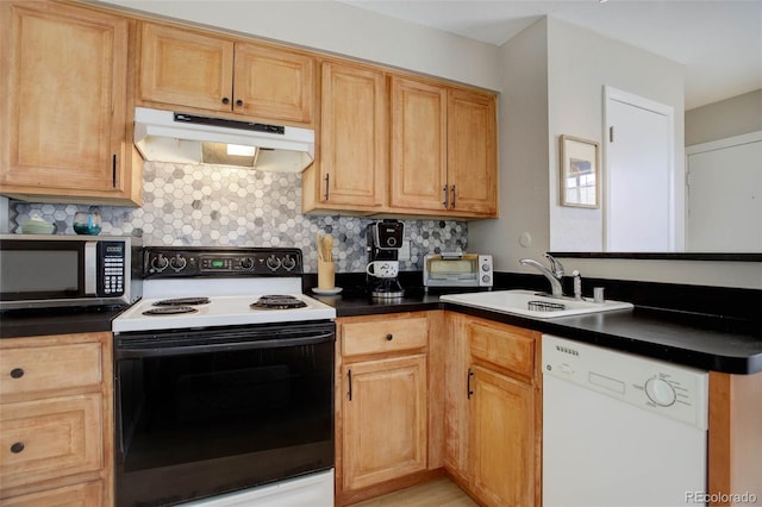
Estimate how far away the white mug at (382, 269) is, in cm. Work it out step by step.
Edge pixels: (365, 269), (399, 269)
Real size ≈ 17.9 cm
Apparent size = 399 - 365 = 34 px
Focal length ≈ 370 px
Depth = focal length · real size / apparent size = 370 · 17.9 / 34 = 194.8 cm
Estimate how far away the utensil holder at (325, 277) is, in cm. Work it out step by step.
Edge pixels: (326, 261), (327, 290)
Real size ≈ 16.8 cm
Apparent size = √((327 - 326)² + (290 - 261)²) = 29 px
Depth = focal length · real size / apparent size = 370 · 16.8 / 29 = 214.3 cm
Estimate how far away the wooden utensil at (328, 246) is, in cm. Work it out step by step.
Edge pixels: (327, 234), (328, 261)
Real size ≈ 15.8 cm
Apparent size = √((328 - 327)² + (261 - 234)²) = 27 px
Depth = focal length · real size / apparent size = 370 · 15.8 / 27 = 216.5 cm
